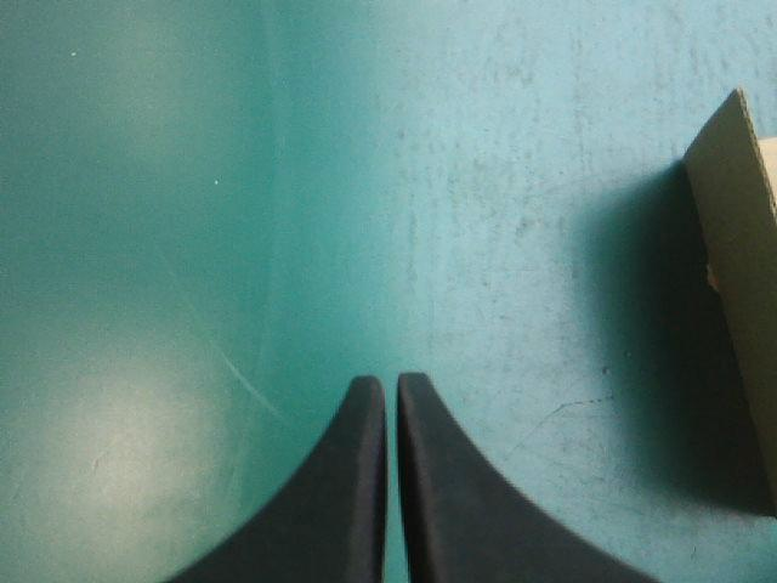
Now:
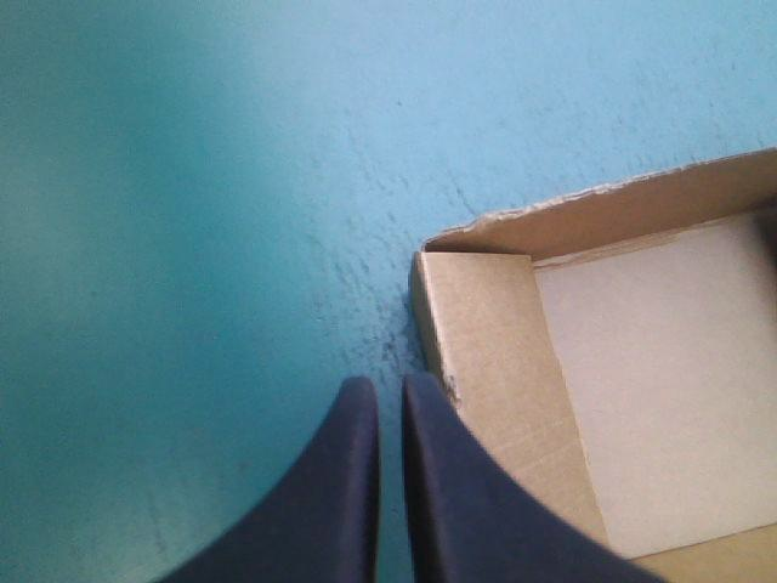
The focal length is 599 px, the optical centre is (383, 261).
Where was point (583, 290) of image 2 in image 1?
out of view
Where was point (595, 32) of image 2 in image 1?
out of view
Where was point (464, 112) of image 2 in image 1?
out of view
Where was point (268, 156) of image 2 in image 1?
out of view
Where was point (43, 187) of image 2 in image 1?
out of view
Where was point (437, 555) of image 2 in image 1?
on the gripper
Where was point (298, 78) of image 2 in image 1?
out of view
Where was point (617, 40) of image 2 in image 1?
out of view
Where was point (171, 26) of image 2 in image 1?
out of view
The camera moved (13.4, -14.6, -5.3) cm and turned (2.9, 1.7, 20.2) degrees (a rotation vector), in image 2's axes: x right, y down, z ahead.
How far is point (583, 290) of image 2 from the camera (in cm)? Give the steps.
In image 1: out of view, so can't triangulate
Depth by eye ≈ 35.9 cm
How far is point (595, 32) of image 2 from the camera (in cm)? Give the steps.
In image 1: out of view, so can't triangulate
Depth by eye ≈ 40.2 cm
